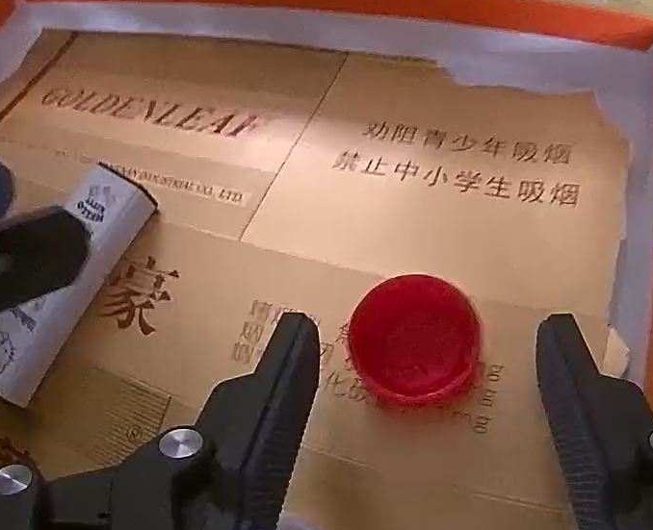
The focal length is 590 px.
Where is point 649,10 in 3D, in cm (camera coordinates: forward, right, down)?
(19.4, 12.7, -10.0)

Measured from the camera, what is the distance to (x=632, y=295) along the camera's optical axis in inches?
5.05

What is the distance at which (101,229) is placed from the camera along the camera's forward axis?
16.5 centimetres

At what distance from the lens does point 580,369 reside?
9.5cm

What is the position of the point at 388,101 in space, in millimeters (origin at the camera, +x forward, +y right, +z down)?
(186, 20, -53)

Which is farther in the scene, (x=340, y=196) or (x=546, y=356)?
(x=340, y=196)

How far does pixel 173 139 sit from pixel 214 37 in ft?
0.177

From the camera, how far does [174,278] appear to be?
0.167 m

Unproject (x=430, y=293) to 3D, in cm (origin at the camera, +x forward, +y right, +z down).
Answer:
(13.3, 2.3, 0.7)

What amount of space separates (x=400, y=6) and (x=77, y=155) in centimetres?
12.8

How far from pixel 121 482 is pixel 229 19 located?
0.183 metres

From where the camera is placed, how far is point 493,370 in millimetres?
135

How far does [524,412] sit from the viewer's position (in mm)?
128

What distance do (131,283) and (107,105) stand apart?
88 mm

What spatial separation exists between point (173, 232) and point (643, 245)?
5.15 inches

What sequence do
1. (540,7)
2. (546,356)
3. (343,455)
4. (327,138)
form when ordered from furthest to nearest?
(327,138)
(540,7)
(343,455)
(546,356)

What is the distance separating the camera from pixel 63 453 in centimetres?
15.0

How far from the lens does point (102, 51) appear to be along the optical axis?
24.2 cm

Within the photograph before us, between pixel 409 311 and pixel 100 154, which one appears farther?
pixel 100 154

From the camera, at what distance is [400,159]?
17.2cm

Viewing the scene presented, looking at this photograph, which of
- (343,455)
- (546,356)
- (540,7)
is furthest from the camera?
(540,7)

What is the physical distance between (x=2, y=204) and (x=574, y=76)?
181 millimetres

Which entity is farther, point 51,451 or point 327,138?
point 327,138
